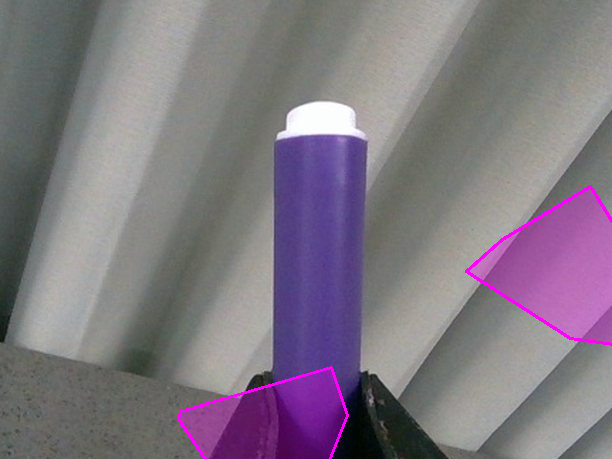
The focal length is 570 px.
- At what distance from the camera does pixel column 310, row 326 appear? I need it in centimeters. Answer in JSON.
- {"result_cm": 8.8}
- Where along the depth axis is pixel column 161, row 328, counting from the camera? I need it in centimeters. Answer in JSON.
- {"result_cm": 46.1}
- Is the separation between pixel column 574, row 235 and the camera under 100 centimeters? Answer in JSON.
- {"result": true}
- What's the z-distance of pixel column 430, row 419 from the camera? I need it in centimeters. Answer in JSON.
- {"result_cm": 55.2}
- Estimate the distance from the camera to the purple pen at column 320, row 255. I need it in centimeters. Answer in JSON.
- {"result_cm": 8.9}
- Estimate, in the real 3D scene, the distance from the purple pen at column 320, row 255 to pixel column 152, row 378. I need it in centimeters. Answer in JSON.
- {"result_cm": 37.9}
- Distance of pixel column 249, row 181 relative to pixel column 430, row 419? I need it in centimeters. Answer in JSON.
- {"result_cm": 30.6}
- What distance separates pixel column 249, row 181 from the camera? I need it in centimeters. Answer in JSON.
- {"result_cm": 42.0}
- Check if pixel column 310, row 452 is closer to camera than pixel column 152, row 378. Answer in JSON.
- {"result": true}
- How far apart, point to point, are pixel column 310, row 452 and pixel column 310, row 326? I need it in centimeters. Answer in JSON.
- {"result_cm": 2.0}
